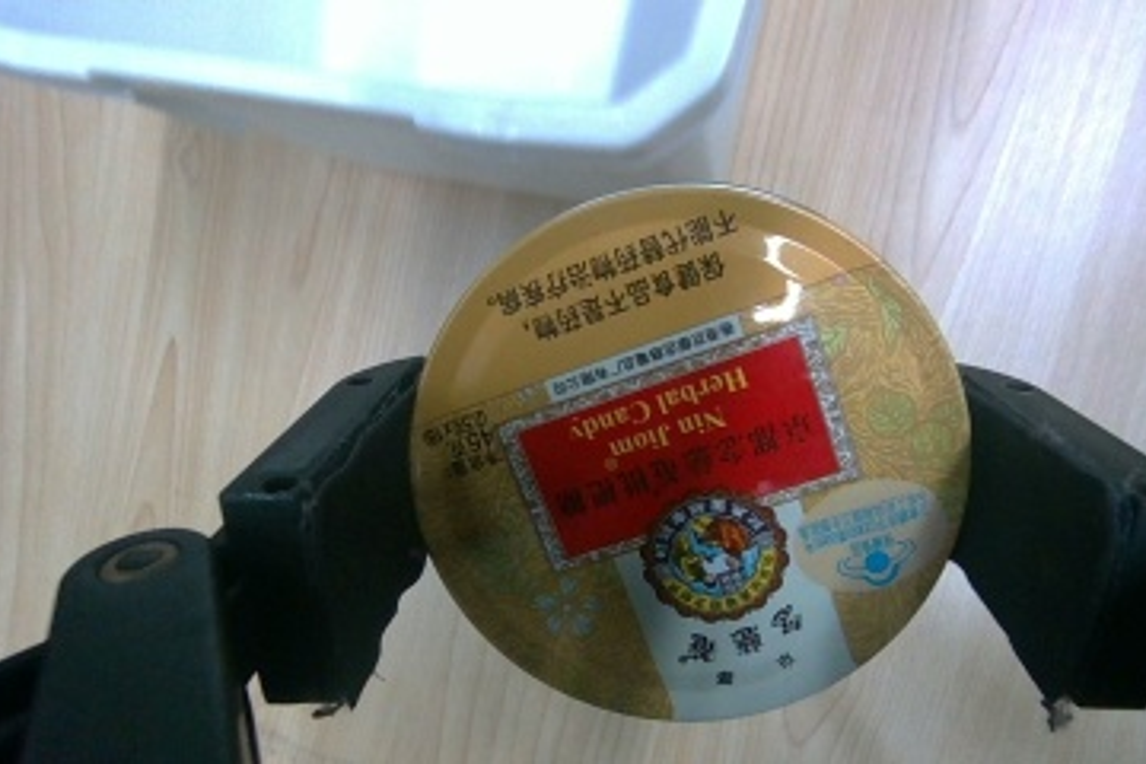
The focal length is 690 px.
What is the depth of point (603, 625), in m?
0.085
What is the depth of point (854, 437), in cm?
7.9
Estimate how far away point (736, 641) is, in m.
0.084
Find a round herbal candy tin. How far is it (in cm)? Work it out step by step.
Position in the image: (692, 428)
Endpoints: (412, 453), (966, 453)
Apparent size = 966 − 412 = 554 px
Real size ≈ 6.6 cm
Distance = focal length × real size / apparent size = 690 × 6.6 / 554 = 8.2 cm
